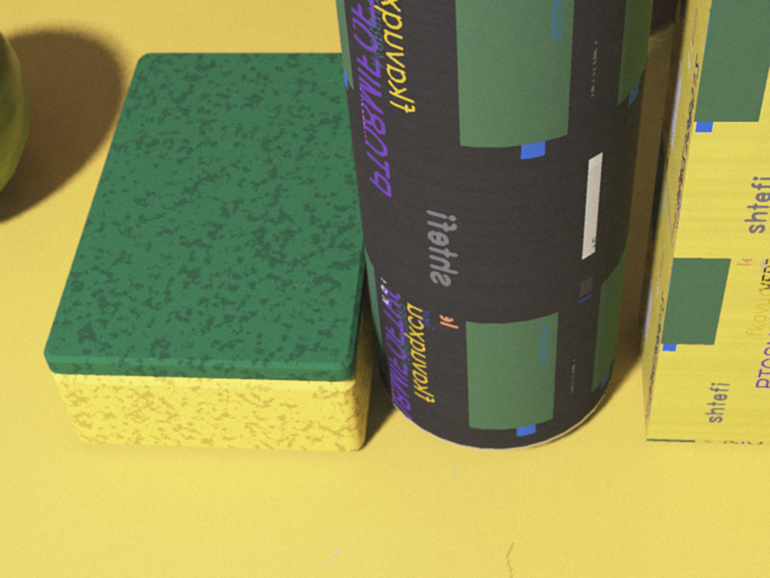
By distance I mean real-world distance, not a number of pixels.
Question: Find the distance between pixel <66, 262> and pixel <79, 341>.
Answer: That's roughly 6 cm.

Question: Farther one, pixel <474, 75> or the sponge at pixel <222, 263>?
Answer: Probably the sponge at pixel <222, 263>.

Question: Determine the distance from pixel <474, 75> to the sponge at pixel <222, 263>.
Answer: About 10 cm.

